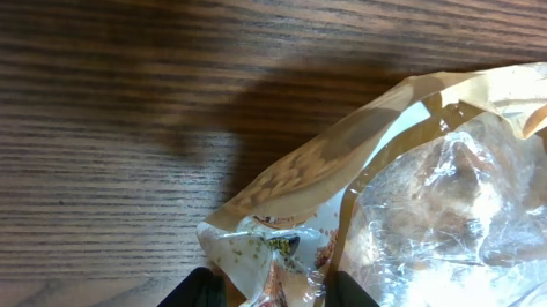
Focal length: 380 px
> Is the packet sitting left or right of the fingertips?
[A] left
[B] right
B
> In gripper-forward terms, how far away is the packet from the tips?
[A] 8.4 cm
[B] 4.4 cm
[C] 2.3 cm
C
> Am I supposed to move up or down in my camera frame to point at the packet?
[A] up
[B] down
A
